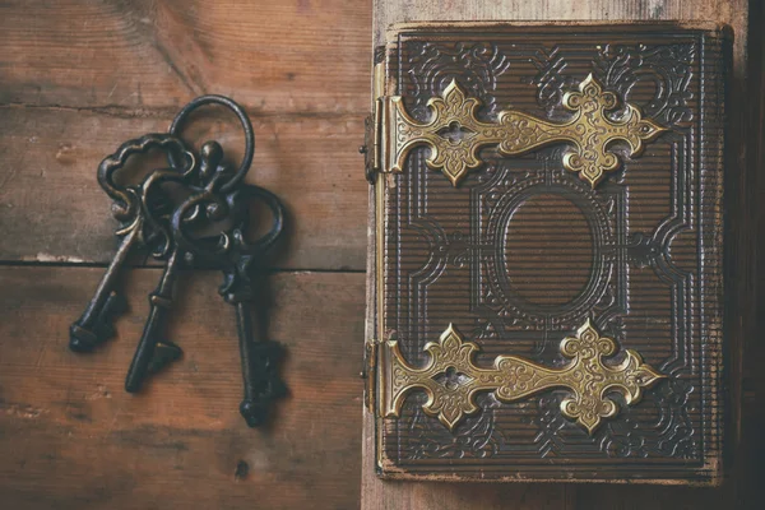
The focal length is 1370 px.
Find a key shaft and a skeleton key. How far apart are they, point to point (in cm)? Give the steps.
Key shaft: at (153, 324), depth: about 48.9 cm
Skeleton key: at (179, 254), depth: about 48.7 cm
Offset across the image: about 2.7 cm
Depth offset = 48.9 - 48.7 = 0.2 cm
Straight-line distance = sqrt(offset across the image^2 + depth offset^2) = sqrt(2.7^2 + 0.2^2) = 2.7 cm
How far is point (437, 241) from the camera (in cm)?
44.0
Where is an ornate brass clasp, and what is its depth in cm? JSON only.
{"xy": [510, 133], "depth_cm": 44.0}
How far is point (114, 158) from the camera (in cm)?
48.6
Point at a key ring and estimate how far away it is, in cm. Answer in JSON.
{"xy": [240, 117], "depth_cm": 48.4}
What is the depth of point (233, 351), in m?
0.501
